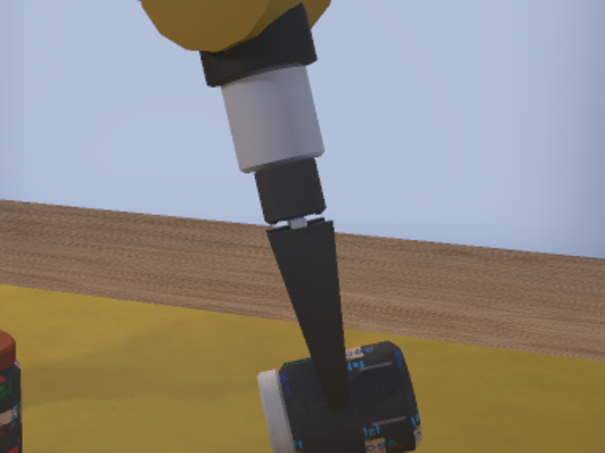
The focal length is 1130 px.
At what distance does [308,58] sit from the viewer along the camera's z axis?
0.759m

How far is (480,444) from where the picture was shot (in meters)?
0.946

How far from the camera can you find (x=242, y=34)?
0.726m

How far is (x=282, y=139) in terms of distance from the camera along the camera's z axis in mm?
752

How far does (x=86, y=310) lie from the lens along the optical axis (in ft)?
4.075

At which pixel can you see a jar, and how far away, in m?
(343,429), 0.752 m

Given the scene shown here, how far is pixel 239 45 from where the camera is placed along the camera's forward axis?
2.436 ft

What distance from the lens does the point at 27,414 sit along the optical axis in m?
0.953

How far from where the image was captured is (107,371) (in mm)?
1063
